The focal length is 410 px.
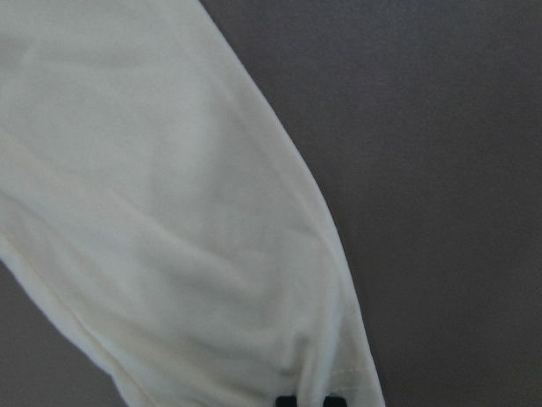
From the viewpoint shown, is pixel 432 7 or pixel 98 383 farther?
pixel 98 383

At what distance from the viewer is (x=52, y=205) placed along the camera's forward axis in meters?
0.150

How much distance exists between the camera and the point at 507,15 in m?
0.134

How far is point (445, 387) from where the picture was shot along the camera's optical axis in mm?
149

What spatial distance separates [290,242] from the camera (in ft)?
0.480

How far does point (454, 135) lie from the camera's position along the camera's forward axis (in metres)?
0.139

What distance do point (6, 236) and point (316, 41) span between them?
0.134 metres

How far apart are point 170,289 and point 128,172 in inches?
1.80

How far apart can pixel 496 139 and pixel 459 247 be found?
4.0cm

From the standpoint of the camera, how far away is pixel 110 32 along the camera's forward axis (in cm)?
14.3

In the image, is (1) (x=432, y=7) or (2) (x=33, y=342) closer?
(1) (x=432, y=7)

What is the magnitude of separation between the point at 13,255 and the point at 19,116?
0.052 m

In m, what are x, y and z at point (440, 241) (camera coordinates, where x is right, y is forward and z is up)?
(0.060, 0.144, -0.014)

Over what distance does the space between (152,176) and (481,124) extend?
117mm

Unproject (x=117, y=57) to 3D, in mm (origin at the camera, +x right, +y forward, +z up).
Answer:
(-54, 144, 52)

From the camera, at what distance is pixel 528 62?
0.443 feet

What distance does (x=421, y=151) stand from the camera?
0.141 metres

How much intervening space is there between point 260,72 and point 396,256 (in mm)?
81

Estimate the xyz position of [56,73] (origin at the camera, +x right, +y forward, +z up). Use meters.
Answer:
(-0.077, 0.146, 0.047)

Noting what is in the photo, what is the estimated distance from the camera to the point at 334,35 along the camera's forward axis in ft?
0.454
